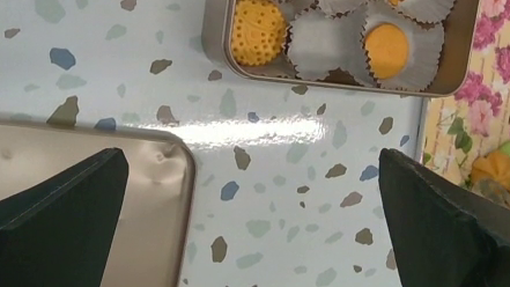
If the robot shifts sideways to the camera's right, does it go away from or toward the paper cup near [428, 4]?
toward
Annotating this image, I draw a line starting at the gripper and ending at the paper cup. Does it head left or right?
right
